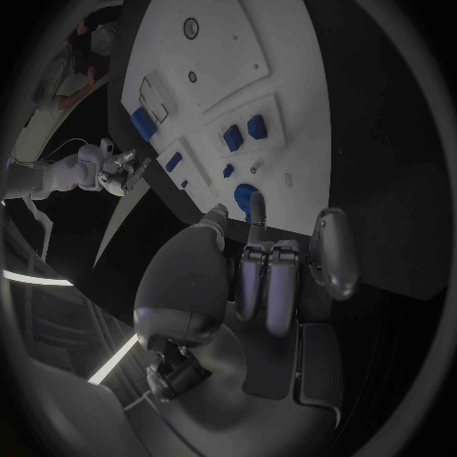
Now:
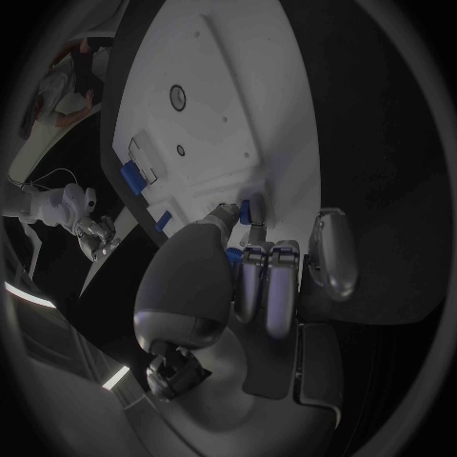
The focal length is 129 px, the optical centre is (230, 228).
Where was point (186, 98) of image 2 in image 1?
[198, 27]
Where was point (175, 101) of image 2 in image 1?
[188, 32]
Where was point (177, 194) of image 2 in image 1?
[187, 131]
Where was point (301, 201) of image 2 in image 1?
[311, 113]
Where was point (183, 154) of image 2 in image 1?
[195, 80]
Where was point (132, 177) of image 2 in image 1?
[142, 123]
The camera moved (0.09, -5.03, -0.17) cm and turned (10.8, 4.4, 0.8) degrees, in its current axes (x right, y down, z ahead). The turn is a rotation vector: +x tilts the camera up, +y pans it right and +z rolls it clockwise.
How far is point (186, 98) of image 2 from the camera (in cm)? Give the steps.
Same point in image 1: (198, 27)
Lens distortion: too large to triangulate
Depth by eye ≈ 9.1 cm
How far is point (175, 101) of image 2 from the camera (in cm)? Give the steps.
Same point in image 1: (188, 32)
Lens distortion: too large to triangulate
Depth by eye ≈ 9.8 cm
